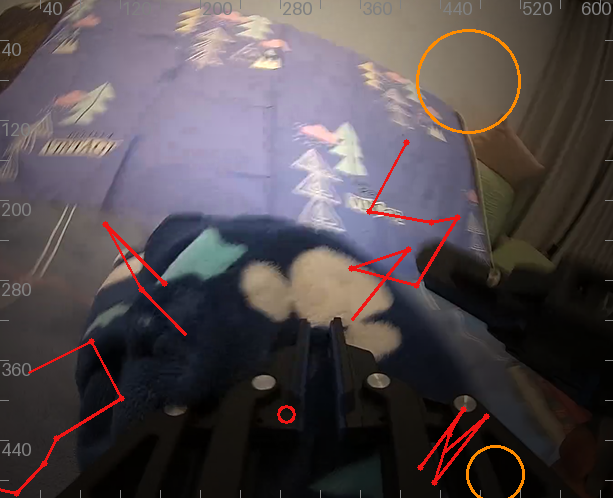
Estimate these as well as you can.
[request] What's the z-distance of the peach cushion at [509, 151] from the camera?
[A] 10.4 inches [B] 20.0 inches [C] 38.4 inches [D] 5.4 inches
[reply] [C]
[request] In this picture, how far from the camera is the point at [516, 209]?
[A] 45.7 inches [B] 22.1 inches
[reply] [A]
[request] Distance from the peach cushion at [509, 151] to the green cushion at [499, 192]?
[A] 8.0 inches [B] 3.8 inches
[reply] [A]
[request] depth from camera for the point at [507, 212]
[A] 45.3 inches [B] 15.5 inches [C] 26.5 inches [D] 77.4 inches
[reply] [A]
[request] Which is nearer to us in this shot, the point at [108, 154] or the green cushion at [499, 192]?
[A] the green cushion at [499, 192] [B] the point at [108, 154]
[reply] [B]
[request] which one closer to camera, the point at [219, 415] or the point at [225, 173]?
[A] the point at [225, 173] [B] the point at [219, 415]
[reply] [B]
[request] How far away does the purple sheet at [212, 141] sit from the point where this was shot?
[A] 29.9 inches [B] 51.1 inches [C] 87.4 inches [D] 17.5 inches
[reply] [D]
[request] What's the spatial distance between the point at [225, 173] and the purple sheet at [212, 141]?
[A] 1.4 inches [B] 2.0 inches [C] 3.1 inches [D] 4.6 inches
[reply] [C]
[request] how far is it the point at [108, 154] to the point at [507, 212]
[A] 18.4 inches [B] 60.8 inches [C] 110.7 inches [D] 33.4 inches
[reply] [B]
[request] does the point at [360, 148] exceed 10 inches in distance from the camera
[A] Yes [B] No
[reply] [A]
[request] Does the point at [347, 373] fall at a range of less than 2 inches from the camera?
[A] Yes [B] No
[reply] [B]
